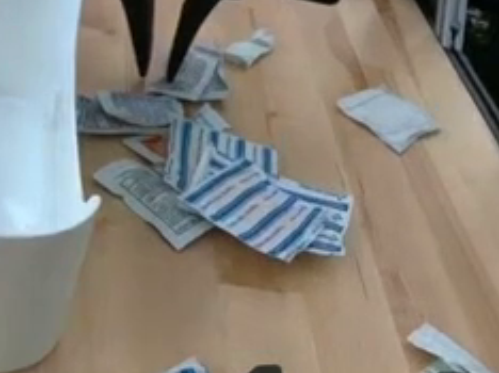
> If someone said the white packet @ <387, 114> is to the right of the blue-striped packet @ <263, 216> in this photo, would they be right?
yes
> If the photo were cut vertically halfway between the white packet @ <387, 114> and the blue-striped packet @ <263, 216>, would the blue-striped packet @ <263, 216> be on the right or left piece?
left
